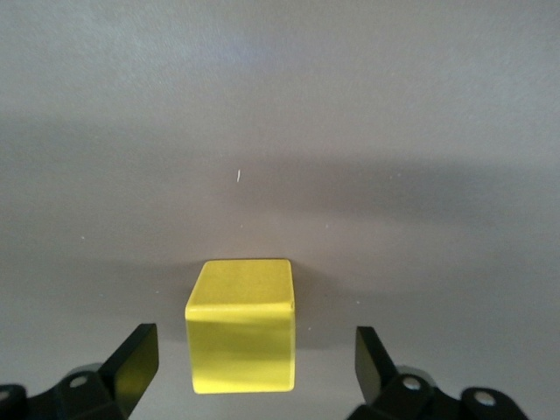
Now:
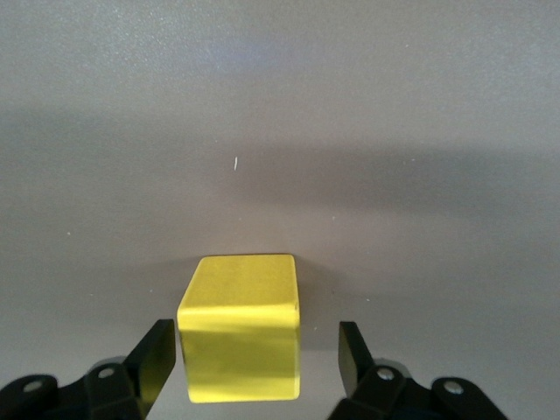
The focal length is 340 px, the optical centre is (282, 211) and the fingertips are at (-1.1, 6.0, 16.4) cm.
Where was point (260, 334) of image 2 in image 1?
[258, 330]
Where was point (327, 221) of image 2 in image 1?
[321, 229]
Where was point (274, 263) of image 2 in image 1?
[272, 267]
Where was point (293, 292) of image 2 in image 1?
[289, 293]
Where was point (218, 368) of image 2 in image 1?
[219, 362]
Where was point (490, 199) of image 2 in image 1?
[469, 211]
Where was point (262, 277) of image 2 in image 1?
[262, 279]
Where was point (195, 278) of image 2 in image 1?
[200, 280]
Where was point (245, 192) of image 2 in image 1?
[247, 202]
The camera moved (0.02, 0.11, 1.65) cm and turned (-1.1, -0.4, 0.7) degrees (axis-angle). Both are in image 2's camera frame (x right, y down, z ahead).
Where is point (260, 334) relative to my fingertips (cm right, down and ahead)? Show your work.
In image 1: (258, 330)
Lens distortion: small
With the camera's turn undone = (258, 330) rotated by (1.1, 0.4, -0.7) degrees = (262, 323)
Parallax in y = 323 - 334 = -11 px
Pixels from centre = 323 - 211 = 112 px
Depth = (focal length * move down - pixels from centre * move ahead) / parallax = (340 * 0.11 - 112 * 1.65) / (-11) = (37.4 - 184.8) / (-11) = -147.4 / (-11) = 13.4 cm
Right of the camera = (x - centre x) * depth / focal length = (260 - 282) * 13.4 / 340 = -0.9 cm
Down from the camera = (y - centre y) * depth / focal length = (334 - 211) * 13.4 / 340 = 4.8 cm
Offset = (right, down, depth) - fingertips = (-0.9, 4.8, 13.4) - (-1.1, 6.0, 16.4) = (0.2, -1.2, -3.0) cm
Would the fingertips close on that exact spot? maybe
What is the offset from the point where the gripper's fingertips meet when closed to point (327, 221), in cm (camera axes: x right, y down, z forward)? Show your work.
In image 1: (321, 229)
Lens distortion: small
With the camera's turn undone = (321, 229) rotated by (1.1, 0.4, -0.7) degrees = (324, 222)
Parallax in x = 324 - 327 = -3 px, too small to triangulate
Depth by eye: about 17.6 cm
Right of the camera = (x - centre x) * depth / focal length = (327 - 282) * 17.6 / 340 = 2.3 cm
Down from the camera = (y - centre y) * depth / focal length = (221 - 211) * 17.6 / 340 = 0.5 cm
Offset = (right, down, depth) - fingertips = (2.3, 0.5, 17.6) - (-1.1, 6.0, 16.4) = (3.4, -5.5, 1.2) cm
Would the fingertips close on that exact spot? no
